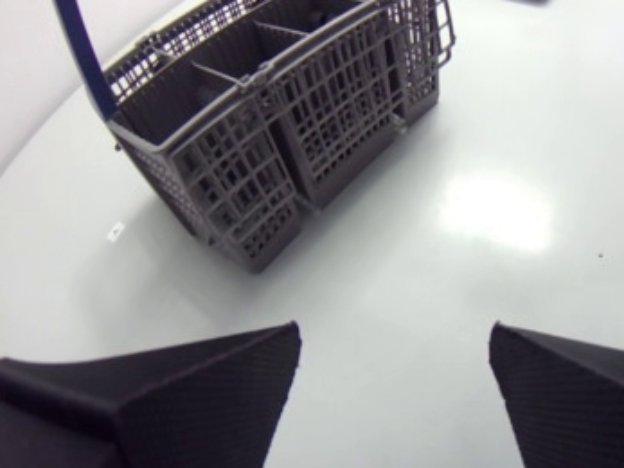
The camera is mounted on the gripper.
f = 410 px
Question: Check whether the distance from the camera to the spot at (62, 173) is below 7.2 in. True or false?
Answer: false

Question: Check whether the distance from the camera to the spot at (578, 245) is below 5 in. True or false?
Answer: false

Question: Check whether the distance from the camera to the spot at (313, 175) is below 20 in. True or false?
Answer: true

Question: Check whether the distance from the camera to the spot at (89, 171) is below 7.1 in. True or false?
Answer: false

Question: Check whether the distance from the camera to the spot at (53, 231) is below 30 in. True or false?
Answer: true

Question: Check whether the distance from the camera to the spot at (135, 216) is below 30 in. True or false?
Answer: true

